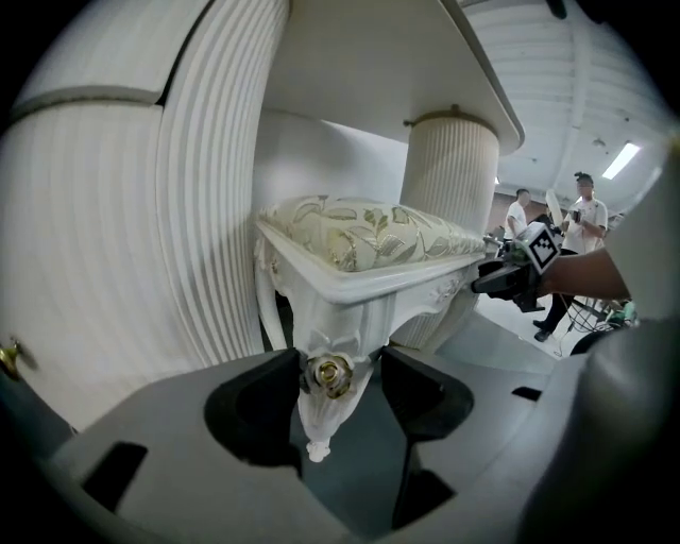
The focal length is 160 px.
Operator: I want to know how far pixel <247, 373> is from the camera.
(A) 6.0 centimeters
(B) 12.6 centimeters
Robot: A
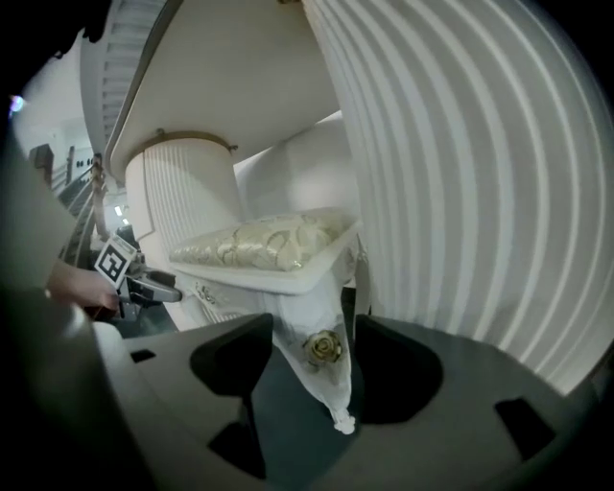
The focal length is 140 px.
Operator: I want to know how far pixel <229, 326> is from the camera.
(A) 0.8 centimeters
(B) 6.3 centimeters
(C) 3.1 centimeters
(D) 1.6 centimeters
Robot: B
